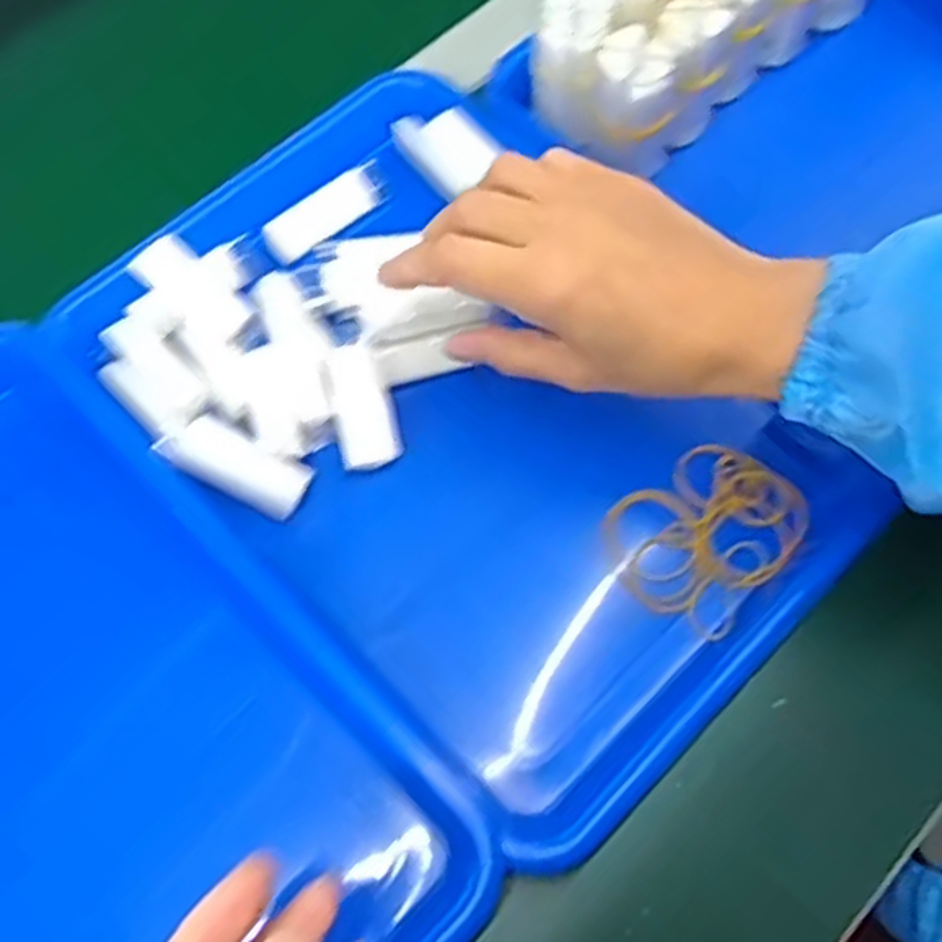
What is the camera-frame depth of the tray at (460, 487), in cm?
43.4
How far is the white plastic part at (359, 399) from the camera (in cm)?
43.5
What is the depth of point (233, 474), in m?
0.41
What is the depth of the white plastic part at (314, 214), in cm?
47.9
